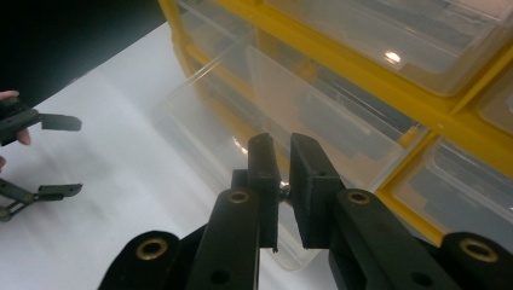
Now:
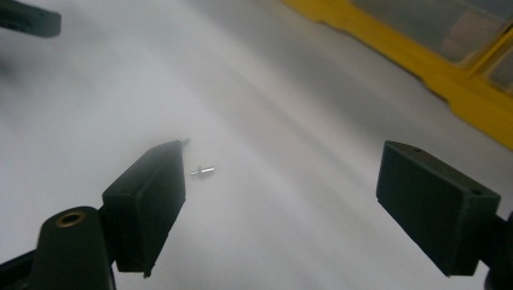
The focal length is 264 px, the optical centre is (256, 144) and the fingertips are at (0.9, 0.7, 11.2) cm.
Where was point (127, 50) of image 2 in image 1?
[126, 182]
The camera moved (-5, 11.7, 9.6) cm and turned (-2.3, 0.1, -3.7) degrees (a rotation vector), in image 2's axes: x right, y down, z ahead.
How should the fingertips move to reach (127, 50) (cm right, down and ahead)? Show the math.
Same point in image 1: (126, 182)
Lens distortion: small
Corrected for the turn = (126, 182) rotated by (2.3, -0.1, 3.7) degrees = (124, 163)
Parallax in y = 163 − 50 = 113 px
Pixels from centre = 163 − 144 = 19 px
Depth = (focal length × move down − pixels from centre × move ahead) / parallax = (264 × 11.7 − 19 × 9.6) / 113 = (3088.8 − 182.4) / 113 = 2906.4 / 113 = 25.7 cm
Right of the camera = (x − centre x) × depth / focal length = (127 − 256) × 25.7 / 264 = -12.6 cm
Down from the camera = (y − centre y) × depth / focal length = (50 − 144) × 25.7 / 264 = -9.2 cm
From the fingertips = (right, down, depth) − fingertips = (-12.6, -9.2, 25.7) − (0.9, 0.7, 11.2) = (-13.5, -9.9, 14.5) cm
Between the fingers? no
